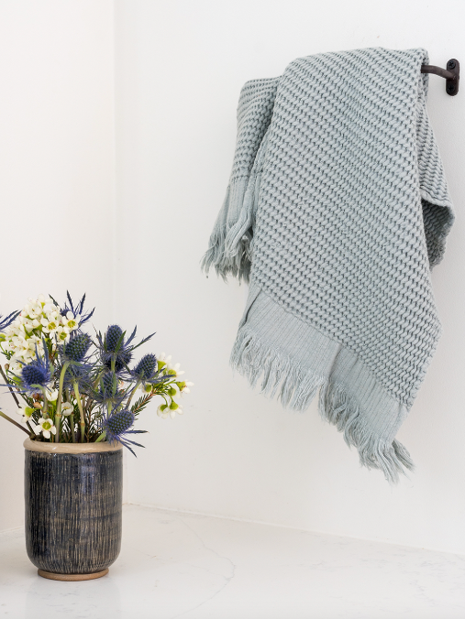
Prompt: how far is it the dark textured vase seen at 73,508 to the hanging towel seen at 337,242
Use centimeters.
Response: Looks like 43 centimetres.

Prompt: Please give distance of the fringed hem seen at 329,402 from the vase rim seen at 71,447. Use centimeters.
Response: Straight line: 32 centimetres.

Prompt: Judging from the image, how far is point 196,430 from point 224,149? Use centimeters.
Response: The distance is about 41 centimetres.

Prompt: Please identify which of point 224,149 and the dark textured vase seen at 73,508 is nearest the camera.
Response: The dark textured vase seen at 73,508 is nearer the lens.

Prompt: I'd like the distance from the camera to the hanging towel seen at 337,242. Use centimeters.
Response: It's about 116 centimetres away.

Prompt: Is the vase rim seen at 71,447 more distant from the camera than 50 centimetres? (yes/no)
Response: yes

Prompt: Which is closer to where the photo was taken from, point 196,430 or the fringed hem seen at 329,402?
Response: the fringed hem seen at 329,402

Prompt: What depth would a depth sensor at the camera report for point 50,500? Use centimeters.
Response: Roughly 109 centimetres from the viewpoint.

